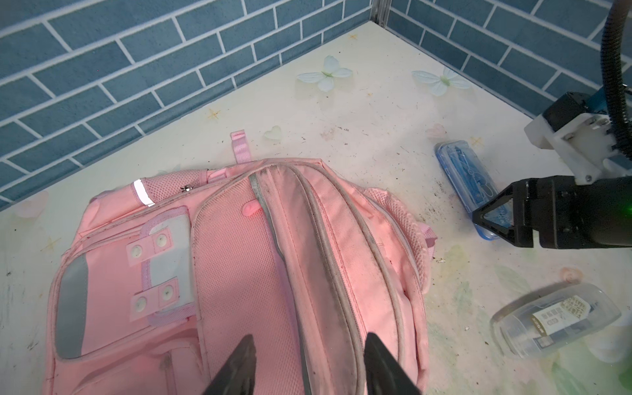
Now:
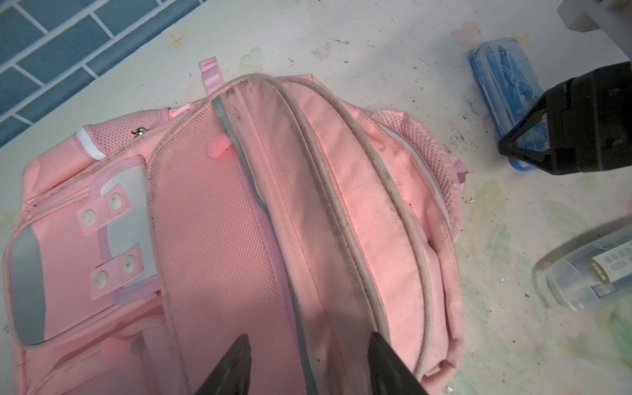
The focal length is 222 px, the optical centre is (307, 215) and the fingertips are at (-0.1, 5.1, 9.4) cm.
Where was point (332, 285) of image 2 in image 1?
[326, 317]
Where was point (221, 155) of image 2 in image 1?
[252, 215]
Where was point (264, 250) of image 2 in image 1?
[279, 289]
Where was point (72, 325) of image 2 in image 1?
[109, 342]
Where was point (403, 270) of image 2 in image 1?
[382, 310]
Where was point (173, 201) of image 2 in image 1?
[212, 246]
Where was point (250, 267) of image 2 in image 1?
[268, 301]
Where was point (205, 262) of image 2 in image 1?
[234, 295]
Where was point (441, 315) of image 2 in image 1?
[412, 349]
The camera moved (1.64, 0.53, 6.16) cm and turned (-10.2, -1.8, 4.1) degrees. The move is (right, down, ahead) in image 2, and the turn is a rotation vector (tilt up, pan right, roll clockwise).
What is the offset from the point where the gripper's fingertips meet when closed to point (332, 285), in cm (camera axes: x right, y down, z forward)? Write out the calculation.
Same point in image 1: (326, 317)
Lens distortion: small, but non-square pixels can throw off triangulation
Depth by eye: about 12.0 cm
Right of the camera: about 1.4 cm
Down from the camera: about 3.5 cm
Offset = (right, down, depth) - fingertips = (1.4, 3.5, 12.0) - (-0.1, 5.1, 9.4) = (1.5, -1.6, 2.6) cm
Between the fingers? no
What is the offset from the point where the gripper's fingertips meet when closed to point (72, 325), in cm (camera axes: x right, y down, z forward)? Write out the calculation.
Same point in image 1: (109, 342)
Lens distortion: small
With the camera's turn undone = (109, 342) rotated by (10.2, 1.8, -4.1) degrees = (144, 303)
Parallax in x = 144 - 72 = 72 px
Pixels from centre = 144 - 307 = -163 px
Depth = (focal length * move right - pixels from centre * move ahead) / parallax = (222 * 1.64 - (-163) * 6.16) / 72 = (364.08 - (-1004.08)) / 72 = 1368.16 / 72 = 19.0 cm
Right of the camera: about -20.3 cm
Down from the camera: about 8.7 cm
Offset = (right, down, depth) - fingertips = (-20.3, 8.7, 19.0) - (-0.1, 5.1, 9.4) = (-20.2, 3.6, 9.6) cm
Between the fingers? no
